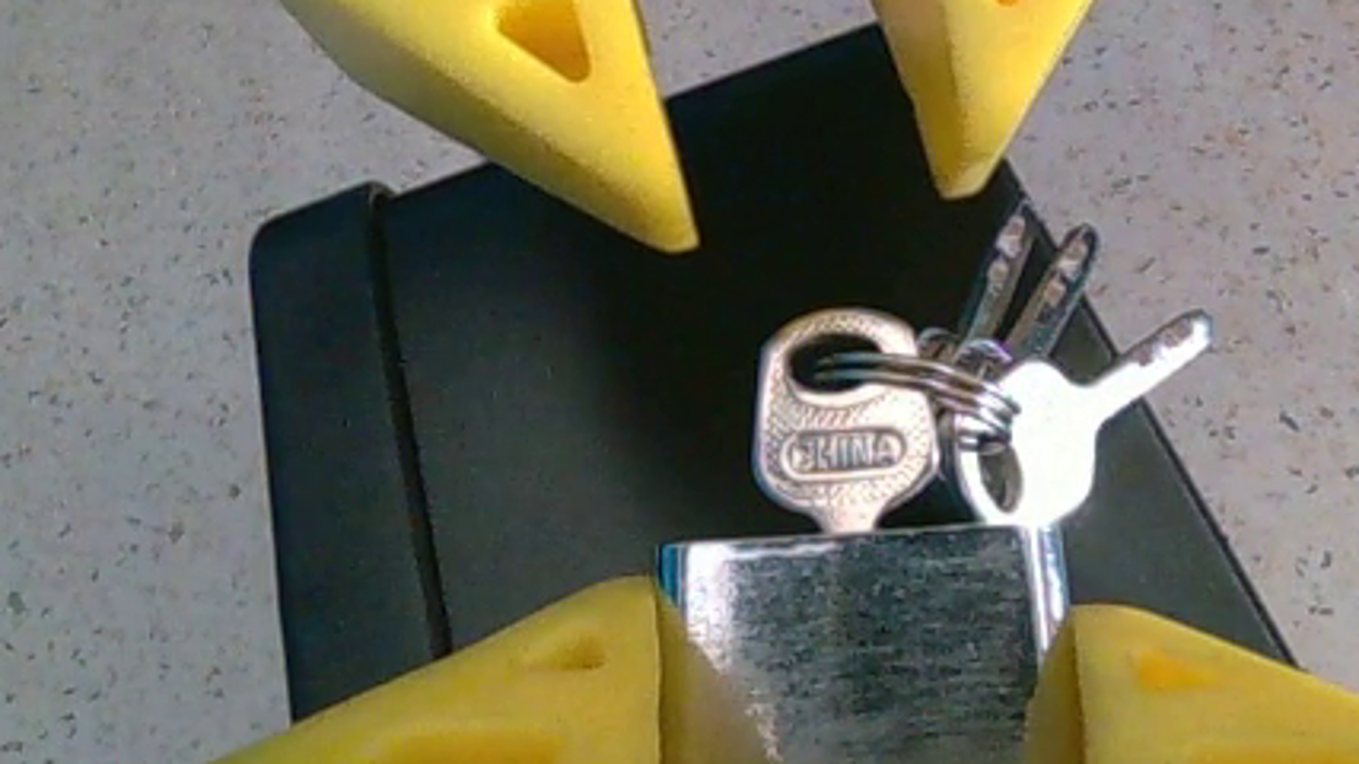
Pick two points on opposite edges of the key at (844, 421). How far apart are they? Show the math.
Real size ≈ 1.4 cm
Edge pixels: (755, 421), (934, 421)
Apparent size = 934 − 755 = 179 px
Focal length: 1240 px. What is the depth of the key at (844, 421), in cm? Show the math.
Distance = focal length × real size / apparent size = 1240 × 1.4 / 179 = 9.7 cm
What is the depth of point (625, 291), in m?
0.13
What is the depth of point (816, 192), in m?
0.14
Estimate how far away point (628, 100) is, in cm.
7.8
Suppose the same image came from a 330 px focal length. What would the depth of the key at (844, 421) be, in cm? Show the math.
Distance = focal length × real size / apparent size = 330 × 1.4 / 179 = 2.6 cm
